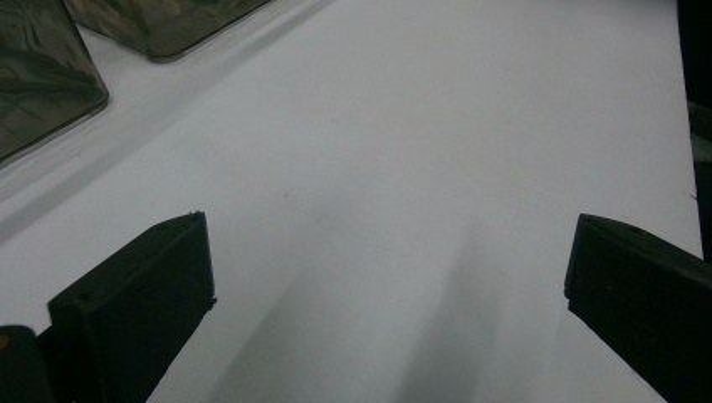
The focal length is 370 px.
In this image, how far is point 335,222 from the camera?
145mm

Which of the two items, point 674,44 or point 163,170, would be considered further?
point 674,44

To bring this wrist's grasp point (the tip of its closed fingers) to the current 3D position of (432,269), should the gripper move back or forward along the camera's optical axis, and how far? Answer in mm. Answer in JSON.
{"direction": "forward", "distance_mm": 24}

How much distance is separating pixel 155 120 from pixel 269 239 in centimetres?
8.4

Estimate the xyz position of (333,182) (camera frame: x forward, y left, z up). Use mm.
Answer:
(157, 10, 8)

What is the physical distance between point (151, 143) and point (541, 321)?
0.172 metres

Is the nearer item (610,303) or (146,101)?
(610,303)

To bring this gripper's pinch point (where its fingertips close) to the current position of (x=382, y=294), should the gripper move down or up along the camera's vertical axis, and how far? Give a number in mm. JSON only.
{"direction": "down", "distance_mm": 25}

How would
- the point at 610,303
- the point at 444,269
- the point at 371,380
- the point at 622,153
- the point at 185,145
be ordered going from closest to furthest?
the point at 610,303
the point at 371,380
the point at 444,269
the point at 185,145
the point at 622,153

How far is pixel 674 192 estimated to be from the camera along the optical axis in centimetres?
17.7

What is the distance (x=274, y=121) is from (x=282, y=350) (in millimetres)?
106

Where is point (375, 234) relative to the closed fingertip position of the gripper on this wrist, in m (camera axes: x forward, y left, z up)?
(0.030, 0.002, -0.005)

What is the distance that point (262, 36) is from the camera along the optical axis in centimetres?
21.7

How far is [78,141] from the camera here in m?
0.154

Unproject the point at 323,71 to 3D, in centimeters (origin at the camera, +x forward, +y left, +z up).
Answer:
(20.3, 1.8, 7.3)

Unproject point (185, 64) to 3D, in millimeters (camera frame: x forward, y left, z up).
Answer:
(193, 91, 73)

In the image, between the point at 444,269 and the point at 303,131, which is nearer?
the point at 444,269

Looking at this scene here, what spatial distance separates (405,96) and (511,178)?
0.071 metres

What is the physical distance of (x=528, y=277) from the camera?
14.0cm

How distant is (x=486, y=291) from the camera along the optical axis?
13.4cm

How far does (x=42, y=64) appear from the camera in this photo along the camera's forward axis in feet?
0.452

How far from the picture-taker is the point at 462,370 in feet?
0.383

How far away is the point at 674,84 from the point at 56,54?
0.341 m

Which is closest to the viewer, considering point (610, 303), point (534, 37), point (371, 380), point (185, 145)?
point (610, 303)

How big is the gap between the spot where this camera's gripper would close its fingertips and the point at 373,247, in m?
0.029

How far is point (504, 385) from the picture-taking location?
0.115 meters

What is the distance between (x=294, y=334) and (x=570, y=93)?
0.690 ft
